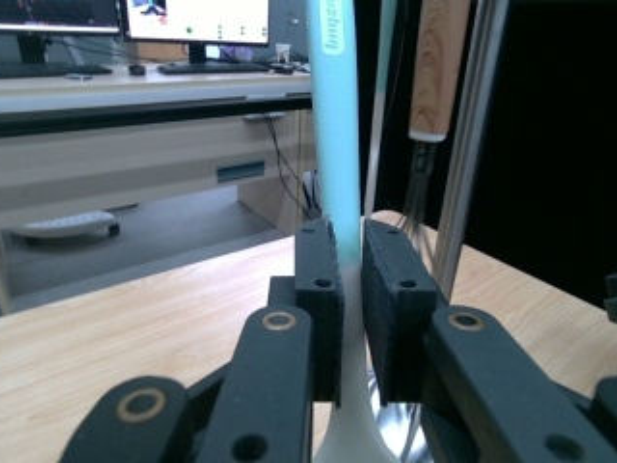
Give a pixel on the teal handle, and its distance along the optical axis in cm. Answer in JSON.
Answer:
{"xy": [334, 145], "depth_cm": 10.2}

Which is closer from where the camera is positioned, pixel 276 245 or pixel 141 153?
pixel 276 245

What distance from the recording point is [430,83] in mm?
208

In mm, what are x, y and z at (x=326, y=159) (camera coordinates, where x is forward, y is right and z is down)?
(104, 5, -18)

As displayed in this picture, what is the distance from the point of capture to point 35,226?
5.736 feet

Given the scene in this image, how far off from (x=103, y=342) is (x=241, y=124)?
1.260m

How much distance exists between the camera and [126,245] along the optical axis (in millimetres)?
1856

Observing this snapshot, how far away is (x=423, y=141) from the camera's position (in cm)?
22.8

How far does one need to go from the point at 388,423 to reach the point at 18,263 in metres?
1.834

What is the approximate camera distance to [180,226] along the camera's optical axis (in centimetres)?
204.4

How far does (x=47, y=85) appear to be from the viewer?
1.222 meters

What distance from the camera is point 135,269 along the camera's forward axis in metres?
1.691

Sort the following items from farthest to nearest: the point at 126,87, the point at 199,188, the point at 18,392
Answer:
1. the point at 199,188
2. the point at 126,87
3. the point at 18,392

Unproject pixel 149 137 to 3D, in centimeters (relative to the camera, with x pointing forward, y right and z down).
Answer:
(143.5, -54.9, -32.3)

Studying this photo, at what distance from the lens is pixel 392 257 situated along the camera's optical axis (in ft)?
0.291

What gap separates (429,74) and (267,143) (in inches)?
60.65

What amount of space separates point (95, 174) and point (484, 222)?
132.2 centimetres

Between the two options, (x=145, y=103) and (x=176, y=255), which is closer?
(x=145, y=103)
